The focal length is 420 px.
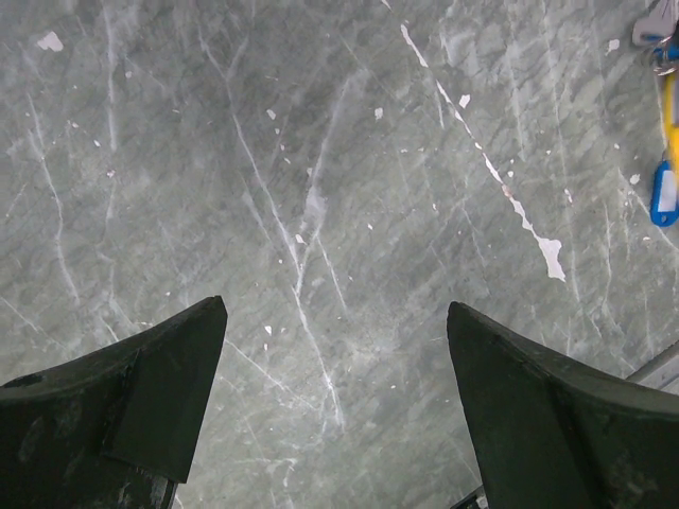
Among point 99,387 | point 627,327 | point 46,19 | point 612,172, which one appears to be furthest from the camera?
point 627,327

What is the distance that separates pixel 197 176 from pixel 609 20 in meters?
0.296

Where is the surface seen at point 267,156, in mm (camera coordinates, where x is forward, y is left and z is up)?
(271, 46, 66)

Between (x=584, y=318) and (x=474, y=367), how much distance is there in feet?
0.796

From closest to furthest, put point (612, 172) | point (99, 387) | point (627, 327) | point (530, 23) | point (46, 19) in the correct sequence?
1. point (99, 387)
2. point (46, 19)
3. point (530, 23)
4. point (612, 172)
5. point (627, 327)

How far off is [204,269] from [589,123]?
0.941 feet

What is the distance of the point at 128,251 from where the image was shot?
0.273 m

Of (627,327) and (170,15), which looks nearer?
(170,15)

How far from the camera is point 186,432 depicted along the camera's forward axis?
12.3cm

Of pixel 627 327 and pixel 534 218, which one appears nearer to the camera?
pixel 534 218

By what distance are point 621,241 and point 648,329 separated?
7.8 cm

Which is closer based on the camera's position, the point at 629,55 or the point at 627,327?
the point at 629,55

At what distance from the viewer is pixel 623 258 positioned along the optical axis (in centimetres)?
31.1

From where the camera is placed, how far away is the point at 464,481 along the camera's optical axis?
331 millimetres

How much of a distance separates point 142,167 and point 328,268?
0.138m

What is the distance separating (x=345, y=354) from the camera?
0.301 metres

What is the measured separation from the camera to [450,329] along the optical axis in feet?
0.492

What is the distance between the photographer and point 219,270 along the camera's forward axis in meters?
0.281

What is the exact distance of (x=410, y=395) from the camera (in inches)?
12.30

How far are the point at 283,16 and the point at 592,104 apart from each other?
8.61 inches

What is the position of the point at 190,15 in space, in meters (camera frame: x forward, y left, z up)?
(0.252, 0.091, 0.148)

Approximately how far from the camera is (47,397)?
67 mm

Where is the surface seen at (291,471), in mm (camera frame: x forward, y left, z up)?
(313, 36, -163)
